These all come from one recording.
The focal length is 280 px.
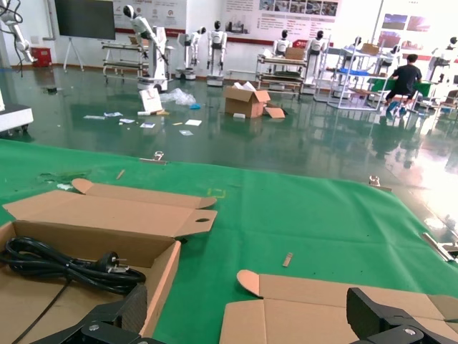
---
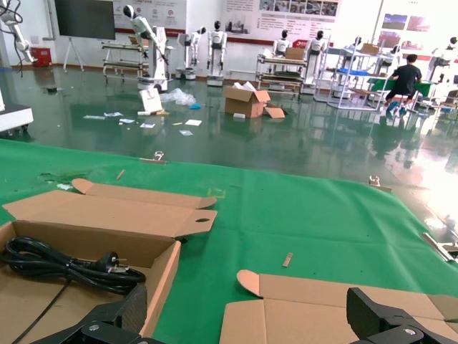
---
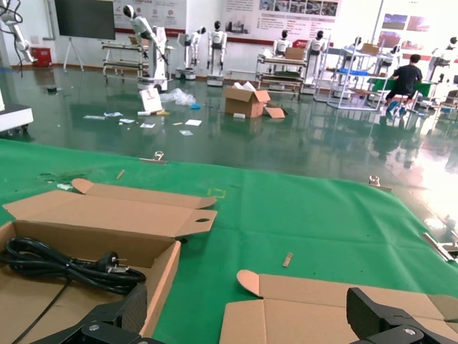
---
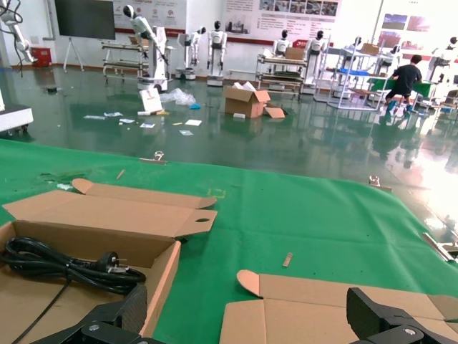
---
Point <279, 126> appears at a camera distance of 392 centimeters.
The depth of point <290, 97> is 523 centimeters.
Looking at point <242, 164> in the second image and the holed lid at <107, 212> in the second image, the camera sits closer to the holed lid at <107, 212> in the second image.
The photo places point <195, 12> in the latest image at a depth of 538 centimeters.
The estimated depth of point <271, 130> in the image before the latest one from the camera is 378 centimeters.
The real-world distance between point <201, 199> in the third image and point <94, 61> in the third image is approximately 629 centimeters.
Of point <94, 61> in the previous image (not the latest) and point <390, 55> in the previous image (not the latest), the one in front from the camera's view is point <390, 55> in the previous image (not the latest).
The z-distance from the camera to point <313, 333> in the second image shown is 32 centimeters.
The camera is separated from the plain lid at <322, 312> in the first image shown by 35 centimeters.
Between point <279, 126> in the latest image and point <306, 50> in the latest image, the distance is 202 centimeters.
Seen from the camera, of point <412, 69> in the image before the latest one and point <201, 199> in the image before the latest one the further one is point <412, 69> in the image before the latest one.
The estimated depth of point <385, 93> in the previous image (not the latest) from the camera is 487 centimeters.
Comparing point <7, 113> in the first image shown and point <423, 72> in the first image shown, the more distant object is point <423, 72> in the first image shown.
